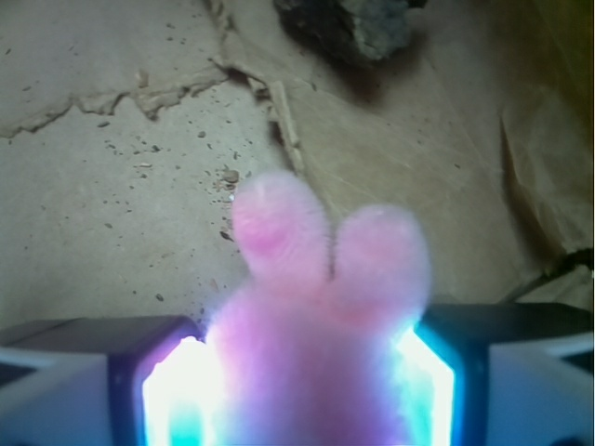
The surface at (x=34, y=190) is how far from the surface at (x=336, y=78)?
A) 0.051 m B) 0.096 m
B)

The surface at (x=17, y=39) is how far from the surface at (x=131, y=282)?
A) 0.053 m B) 0.080 m
B)

The surface at (x=563, y=205) is how far from the surface at (x=219, y=65)?
A) 0.496 m B) 0.243 m C) 0.119 m
C)

Can you tell how far the surface at (x=120, y=216) is from the camera?
A) 0.152 m B) 0.082 m
B)

